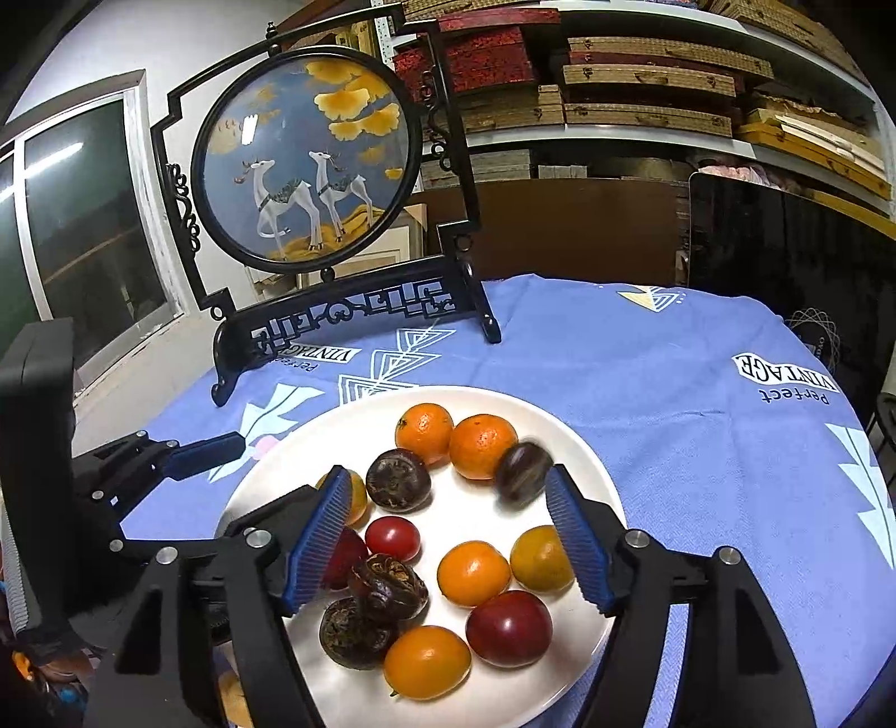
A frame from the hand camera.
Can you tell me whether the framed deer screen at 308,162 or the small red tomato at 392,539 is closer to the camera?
small red tomato
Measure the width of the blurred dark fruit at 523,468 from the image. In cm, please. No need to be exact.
4
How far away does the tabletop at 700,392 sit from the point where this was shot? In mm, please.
248
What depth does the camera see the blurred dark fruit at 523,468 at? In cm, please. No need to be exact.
19
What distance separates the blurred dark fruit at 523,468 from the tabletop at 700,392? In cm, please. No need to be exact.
19
